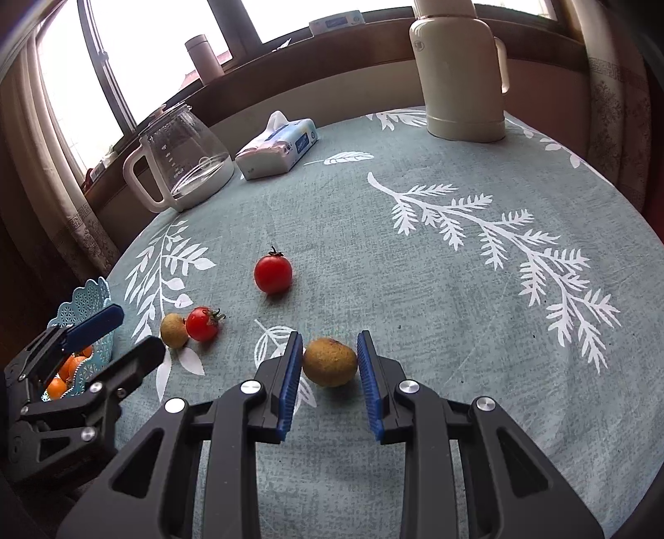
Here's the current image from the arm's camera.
Q: Does the tomato at pixel <273, 272> have a width smaller than 0.074 metres?
A: Yes
Q: With the tissue pack as the fixed target, is the tomato at pixel <273, 272> moved down or up in the image?
A: up
Q: With respect to the tomato at pixel <273, 272>, where is the tissue pack in depth from the camera: farther or closer?
A: farther
Q: If the robot picked up the tomato at pixel <273, 272> and set it down at the brown-yellow fruit at pixel <328, 362>, would the object move farther from the camera or closer to the camera?
A: closer
Q: To land on the brown-yellow fruit at pixel <328, 362>, should the tomato at pixel <273, 272> move up or down on screen?
A: down
